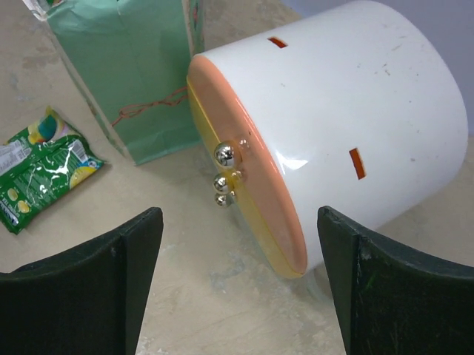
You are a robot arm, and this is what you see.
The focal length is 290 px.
Operator check: the green packet at (48, 158) left or right of TCP?
left
Work out how far left or right the bag at (127, 51) is from the claw. Answer in cm.
left: 9.7
Give the depth of the bag at (127, 51) relative to the camera. Answer in cm.
24.9
how far ahead of the gripper tips is the green packet at (48, 158) along its axis
Answer in cm.
20.3
